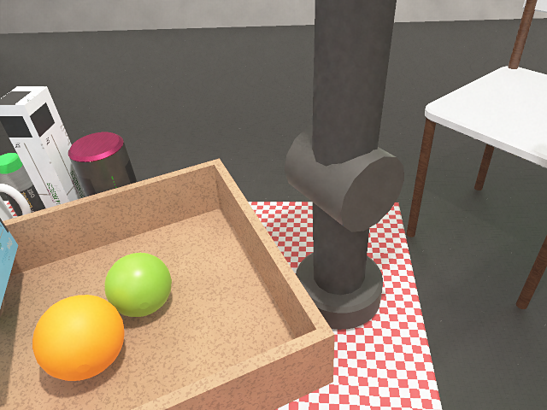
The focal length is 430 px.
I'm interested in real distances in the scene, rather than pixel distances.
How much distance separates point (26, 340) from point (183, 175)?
24.9 cm

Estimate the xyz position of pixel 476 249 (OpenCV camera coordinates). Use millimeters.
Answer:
(642, 142, 1360)

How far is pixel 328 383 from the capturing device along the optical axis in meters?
0.39

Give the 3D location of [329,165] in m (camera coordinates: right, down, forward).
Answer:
(0.044, -0.031, 0.337)

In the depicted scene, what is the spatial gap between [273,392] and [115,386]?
0.509 feet

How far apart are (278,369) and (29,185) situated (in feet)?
1.42

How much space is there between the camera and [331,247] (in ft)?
1.28

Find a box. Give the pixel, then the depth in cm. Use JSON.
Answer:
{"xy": [41, 143], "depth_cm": 49.3}

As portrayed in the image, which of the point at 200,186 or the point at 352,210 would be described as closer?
the point at 352,210

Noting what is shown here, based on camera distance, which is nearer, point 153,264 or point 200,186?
point 153,264

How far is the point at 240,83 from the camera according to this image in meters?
2.50

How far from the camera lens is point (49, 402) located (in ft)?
1.30

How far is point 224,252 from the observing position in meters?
0.53

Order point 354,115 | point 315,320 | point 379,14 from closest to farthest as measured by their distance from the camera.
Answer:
point 379,14 < point 354,115 < point 315,320

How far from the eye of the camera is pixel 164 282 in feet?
1.45

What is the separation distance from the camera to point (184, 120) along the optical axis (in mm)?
2190

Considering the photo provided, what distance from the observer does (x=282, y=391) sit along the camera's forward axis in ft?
1.20

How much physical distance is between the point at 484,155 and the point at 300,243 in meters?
1.22
